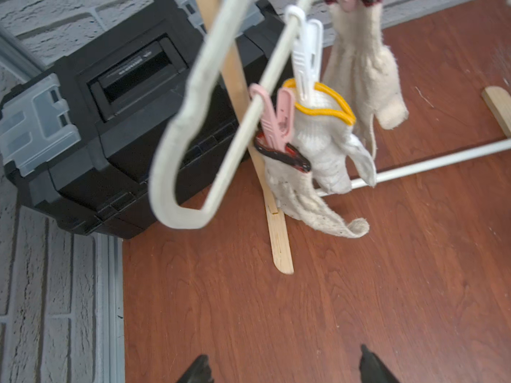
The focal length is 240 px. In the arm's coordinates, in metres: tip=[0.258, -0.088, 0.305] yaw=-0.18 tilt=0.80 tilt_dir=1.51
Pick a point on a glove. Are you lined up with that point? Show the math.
Glove: pixel (362, 74)
Going straight down, the gripper lands at: (312, 323)
Error right in the image ~ 0.061 m
Error up in the image ~ 0.209 m
Image right, in the arm's axes = (cos(yaw), sin(yaw)) = (cos(-0.18), sin(-0.18)) = (0.984, -0.179)
Image up, in the arm's axes = (-sin(yaw), cos(yaw)) = (0.179, 0.984)
Move = error right * image right + error up * image up = 0.061 * (0.984, -0.179) + 0.209 * (0.179, 0.984) = (0.097, 0.195) m
Target = tip + move = (0.258, -0.088) + (0.097, 0.195) = (0.355, 0.107) m
Distance to move = sqrt(0.097**2 + 0.195**2) = 0.218 m
Lined up (within 0.02 m)? 0.218 >= 0.02, so no
